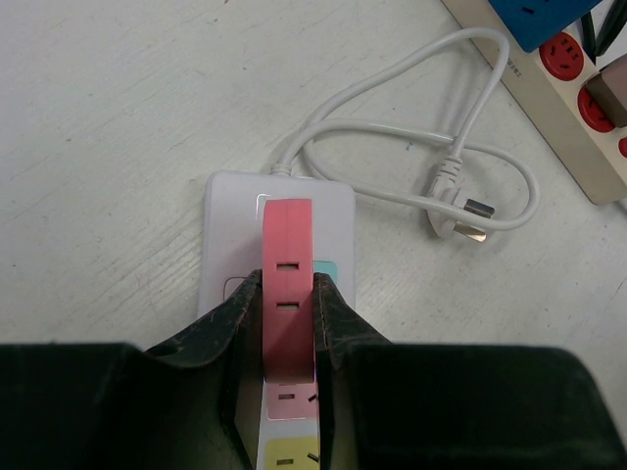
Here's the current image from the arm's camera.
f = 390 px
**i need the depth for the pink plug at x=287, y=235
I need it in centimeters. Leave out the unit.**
12.7

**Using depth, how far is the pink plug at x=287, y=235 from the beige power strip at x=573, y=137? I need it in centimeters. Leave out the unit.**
25.4

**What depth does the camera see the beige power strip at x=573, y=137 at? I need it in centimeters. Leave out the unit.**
27.1

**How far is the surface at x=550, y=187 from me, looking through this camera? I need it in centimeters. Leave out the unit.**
28.3

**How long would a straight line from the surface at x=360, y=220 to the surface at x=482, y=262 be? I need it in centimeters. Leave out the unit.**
9.1

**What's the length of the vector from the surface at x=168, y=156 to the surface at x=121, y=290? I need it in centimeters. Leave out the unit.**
7.7

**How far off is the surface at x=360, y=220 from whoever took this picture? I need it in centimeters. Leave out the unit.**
23.9

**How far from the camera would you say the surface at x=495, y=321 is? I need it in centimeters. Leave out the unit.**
25.3

